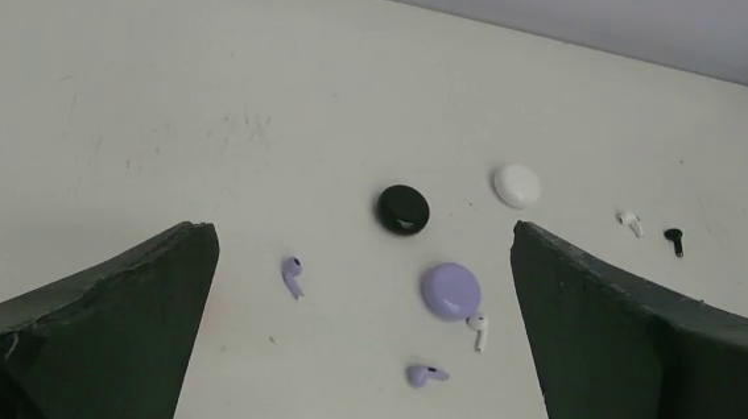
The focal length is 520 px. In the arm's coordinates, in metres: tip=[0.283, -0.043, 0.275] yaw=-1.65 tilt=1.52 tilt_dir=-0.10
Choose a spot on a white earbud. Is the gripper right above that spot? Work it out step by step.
White earbud: at (479, 323)
Going straight down, the gripper lands at: (238, 413)
Error right in the image ≈ 0.187 m
Error up in the image ≈ 0.082 m
Image right, in the arm's axes = (cos(yaw), sin(yaw)) = (cos(-1.65), sin(-1.65)) = (-0.079, -0.997)
Image up, in the arm's axes = (-sin(yaw), cos(yaw)) = (0.997, -0.079)
Move = error right * image right + error up * image up = 0.187 * (-0.079, -0.997) + 0.082 * (0.997, -0.079) = (0.067, -0.193) m
Target = tip + move = (0.283, -0.043) + (0.067, -0.193) = (0.350, -0.236) m
Length of the move = sqrt(0.067^2 + (-0.193)^2) = 0.204 m
Lined up (within 0.02 m)? 0.204 >= 0.02, so no
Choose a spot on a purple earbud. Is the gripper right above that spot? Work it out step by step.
Purple earbud: at (292, 268)
Going straight down, the gripper lands at: (238, 413)
Error right in the image ≈ 0.025 m
Error up in the image ≈ 0.104 m
Image right, in the arm's axes = (cos(yaw), sin(yaw)) = (cos(-1.65), sin(-1.65)) = (-0.079, -0.997)
Image up, in the arm's axes = (-sin(yaw), cos(yaw)) = (0.997, -0.079)
Move = error right * image right + error up * image up = 0.025 * (-0.079, -0.997) + 0.104 * (0.997, -0.079) = (0.102, -0.033) m
Target = tip + move = (0.283, -0.043) + (0.102, -0.033) = (0.385, -0.076) m
Length of the move = sqrt(0.102^2 + (-0.033)^2) = 0.107 m
Lined up (within 0.02 m)? 0.107 >= 0.02, so no
